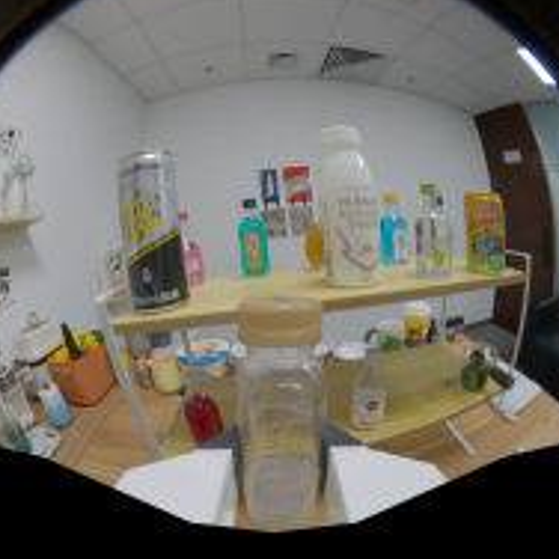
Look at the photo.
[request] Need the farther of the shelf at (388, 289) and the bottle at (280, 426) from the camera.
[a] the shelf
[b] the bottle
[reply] [a]
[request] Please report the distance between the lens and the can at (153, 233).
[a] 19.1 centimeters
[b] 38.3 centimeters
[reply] [a]
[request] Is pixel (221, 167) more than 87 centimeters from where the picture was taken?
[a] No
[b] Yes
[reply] [b]
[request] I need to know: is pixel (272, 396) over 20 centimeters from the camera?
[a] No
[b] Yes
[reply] [a]
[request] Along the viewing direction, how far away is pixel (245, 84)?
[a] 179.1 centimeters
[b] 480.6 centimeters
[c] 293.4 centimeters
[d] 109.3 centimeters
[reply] [a]
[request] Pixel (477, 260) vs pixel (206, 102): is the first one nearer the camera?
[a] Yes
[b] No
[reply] [a]
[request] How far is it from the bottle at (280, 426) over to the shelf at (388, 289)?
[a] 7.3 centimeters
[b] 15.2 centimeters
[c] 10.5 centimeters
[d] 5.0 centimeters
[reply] [b]
